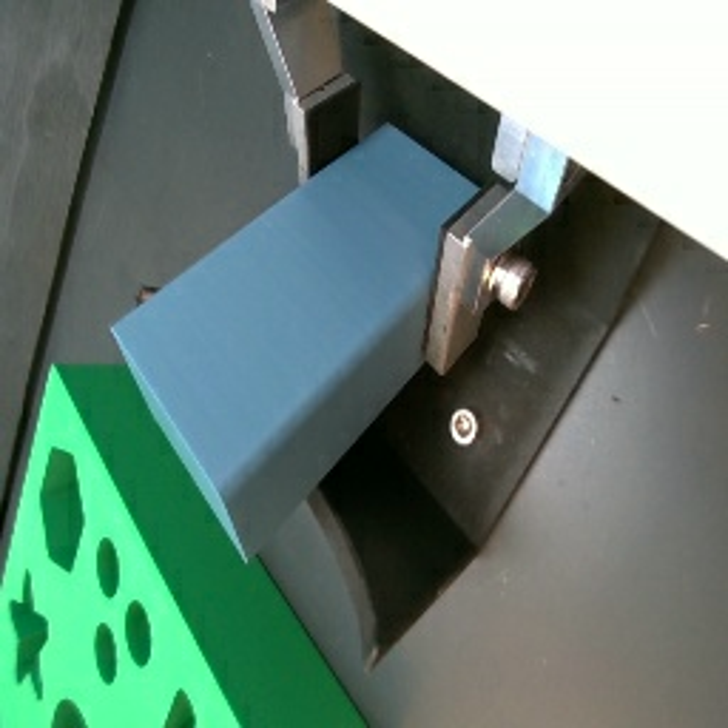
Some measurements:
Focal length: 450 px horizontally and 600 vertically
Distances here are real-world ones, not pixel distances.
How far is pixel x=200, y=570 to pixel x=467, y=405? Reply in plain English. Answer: Around 13.2 cm.
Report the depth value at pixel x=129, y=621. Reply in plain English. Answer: Depth: 20.6 cm.
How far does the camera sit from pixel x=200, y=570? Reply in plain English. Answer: Around 20.1 cm.
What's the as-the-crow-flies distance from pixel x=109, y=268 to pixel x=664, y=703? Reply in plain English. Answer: 34.2 cm or so.
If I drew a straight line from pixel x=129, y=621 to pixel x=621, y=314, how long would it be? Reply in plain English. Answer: Around 22.5 cm.
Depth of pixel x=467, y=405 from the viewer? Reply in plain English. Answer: Its depth is about 15.9 cm.
